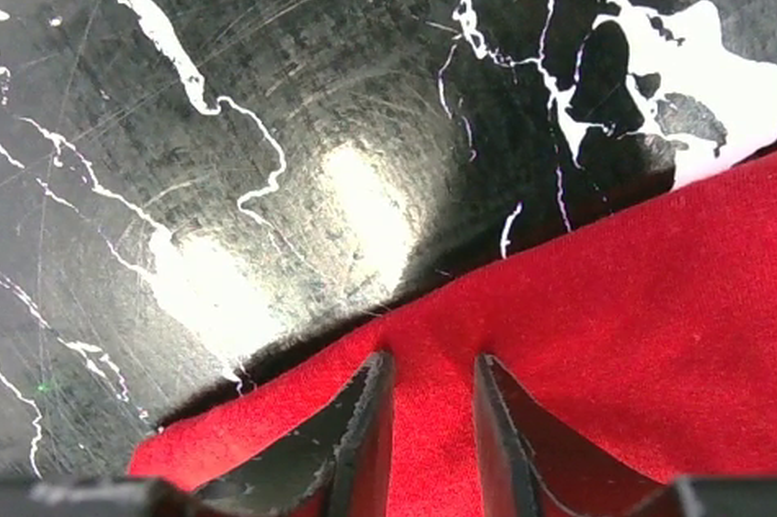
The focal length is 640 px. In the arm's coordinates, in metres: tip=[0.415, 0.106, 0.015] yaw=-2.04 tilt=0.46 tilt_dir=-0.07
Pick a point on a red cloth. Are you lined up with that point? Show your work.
Red cloth: pixel (753, 323)
Where the gripper would land: (430, 368)
Error right in the picture ≈ 0.066 m
Error up in the picture ≈ 0.020 m
Picture right, in the arm's axes = (cos(yaw), sin(yaw)) = (cos(-2.04), sin(-2.04)) = (-0.452, -0.892)
Picture up, in the arm's axes = (-sin(yaw), cos(yaw)) = (0.892, -0.452)
Move = error right · picture right + error up · picture up = 0.066 · (-0.452, -0.892) + 0.020 · (0.892, -0.452) = (-0.012, -0.068) m
New position = tip + move = (0.415, 0.106) + (-0.012, -0.068) = (0.403, 0.038) m
Length of the move = √((-0.012)² + (-0.068)²) = 0.069 m
Lined up (within 0.02 m)? 0.069 ≥ 0.02, so no
